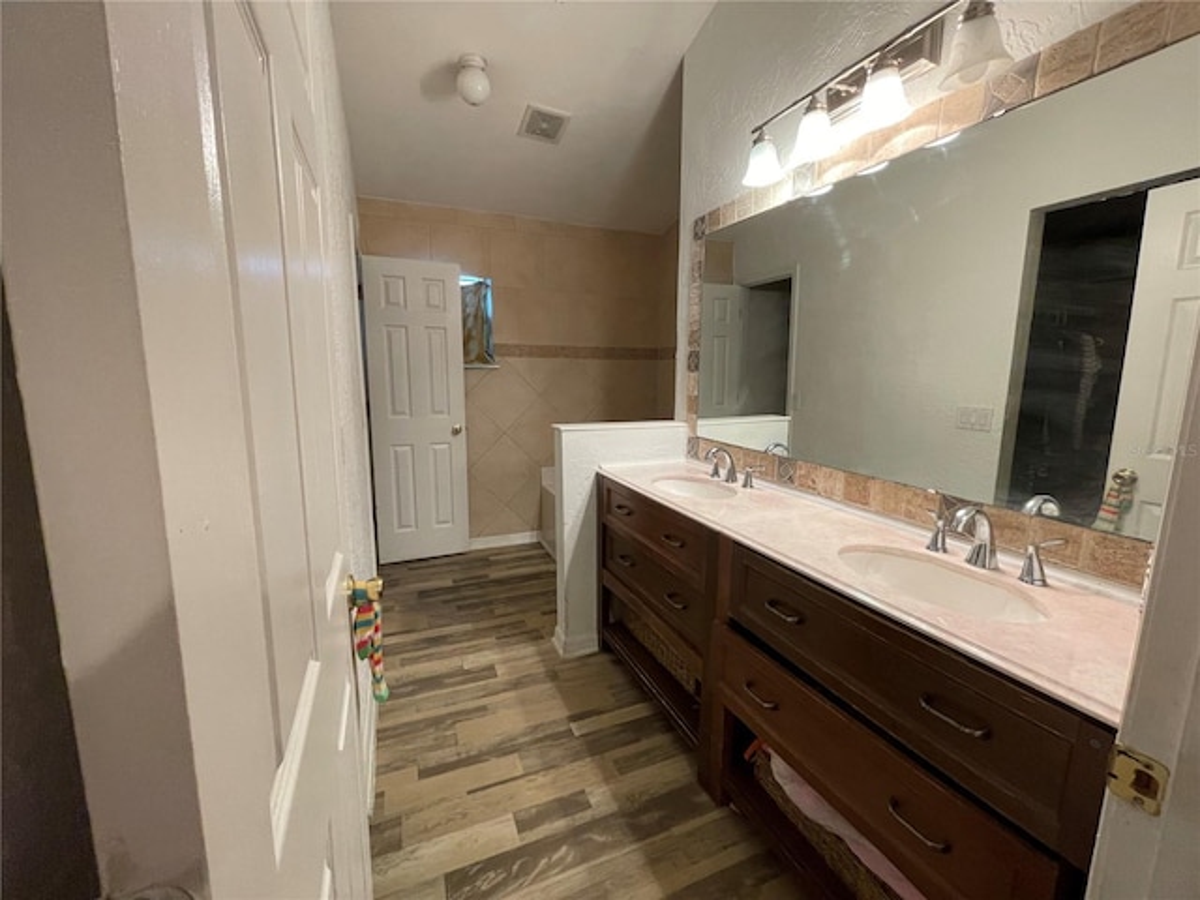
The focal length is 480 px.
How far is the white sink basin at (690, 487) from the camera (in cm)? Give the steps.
Opposite edges: (653, 484), (735, 491)
Real size: about 32.9 cm
Apparent size = sqrt((735 - 653)^2 + (491 - 484)^2) = 82 px
Depth = focal length * real size / apparent size = 480 * 32.9 / 82 = 192.6 cm
